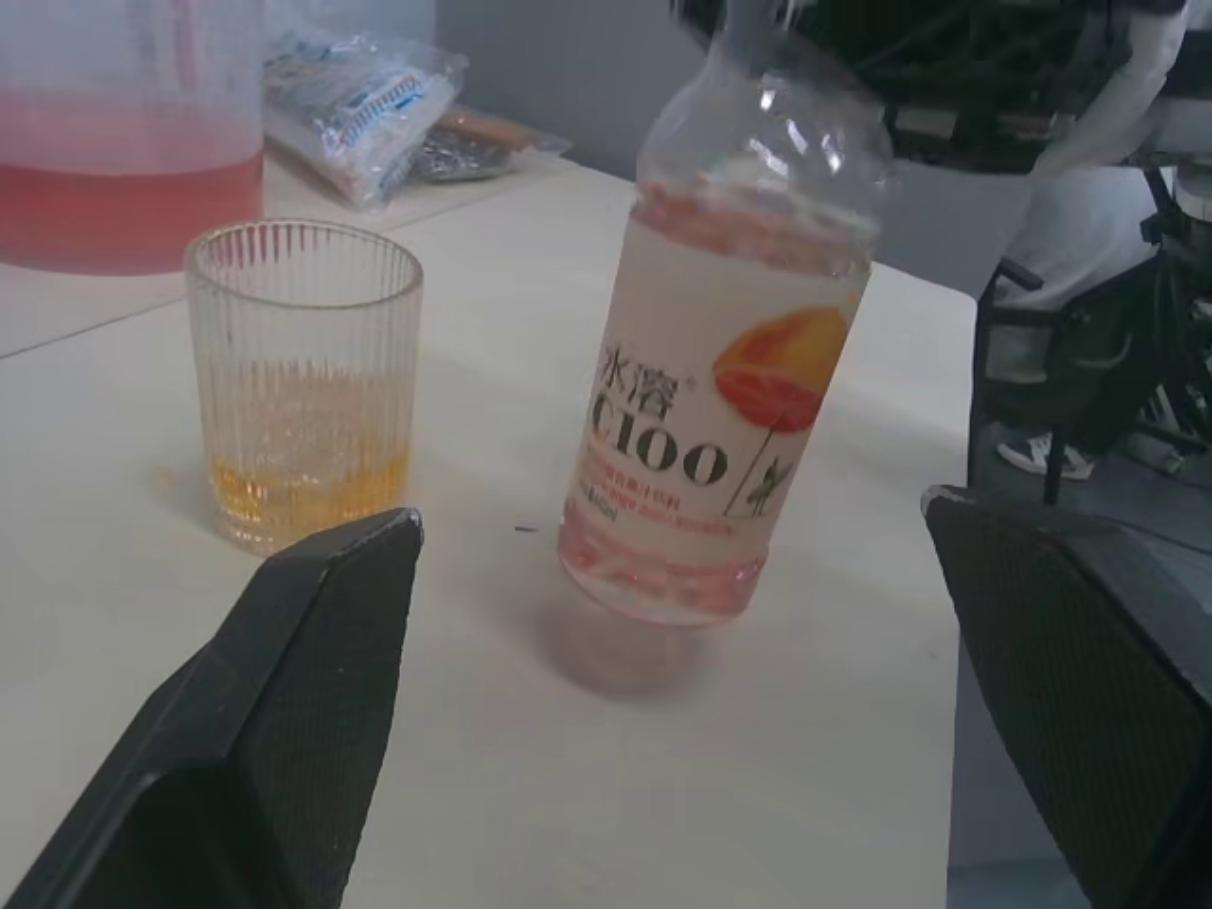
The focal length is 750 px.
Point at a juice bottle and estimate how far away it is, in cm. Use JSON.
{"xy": [764, 169], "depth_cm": 16.4}
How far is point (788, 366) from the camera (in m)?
0.184
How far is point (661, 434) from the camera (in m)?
0.194
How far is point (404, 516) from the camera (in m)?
0.095
